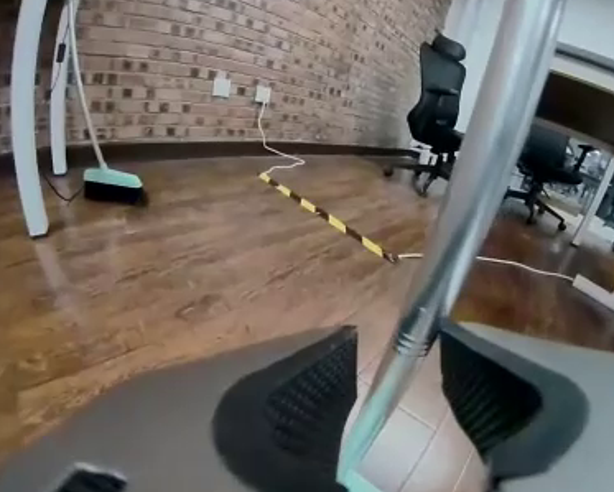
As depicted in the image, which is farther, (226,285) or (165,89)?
(165,89)

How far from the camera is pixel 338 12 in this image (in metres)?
1.182

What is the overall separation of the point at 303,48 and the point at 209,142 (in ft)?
2.556

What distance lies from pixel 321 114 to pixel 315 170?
19.62 inches

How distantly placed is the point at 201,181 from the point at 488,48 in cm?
270.0

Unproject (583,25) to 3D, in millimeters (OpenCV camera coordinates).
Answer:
(2249, -1916, 714)

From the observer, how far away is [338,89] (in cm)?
156.0

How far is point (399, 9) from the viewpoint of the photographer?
1.368 meters

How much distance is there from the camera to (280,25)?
108.7 cm

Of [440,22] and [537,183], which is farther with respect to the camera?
[440,22]

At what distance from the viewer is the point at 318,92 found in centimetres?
148.7

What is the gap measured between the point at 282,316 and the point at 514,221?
157.3cm

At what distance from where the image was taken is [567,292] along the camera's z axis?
24.37 inches

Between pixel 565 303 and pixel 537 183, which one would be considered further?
pixel 537 183

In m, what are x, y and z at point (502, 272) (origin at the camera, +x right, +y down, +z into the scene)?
(0.695, 0.123, 0.722)

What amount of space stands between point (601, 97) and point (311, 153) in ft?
5.498

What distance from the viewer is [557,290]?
628 millimetres

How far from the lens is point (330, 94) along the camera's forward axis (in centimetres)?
154.8

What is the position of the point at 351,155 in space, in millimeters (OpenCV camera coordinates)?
(357, -777, 2018)

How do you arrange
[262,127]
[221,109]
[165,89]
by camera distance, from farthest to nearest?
[262,127] → [221,109] → [165,89]

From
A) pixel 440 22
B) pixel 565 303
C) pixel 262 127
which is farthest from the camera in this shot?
pixel 440 22

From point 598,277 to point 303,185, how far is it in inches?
63.07

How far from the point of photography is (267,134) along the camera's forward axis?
1.456 m
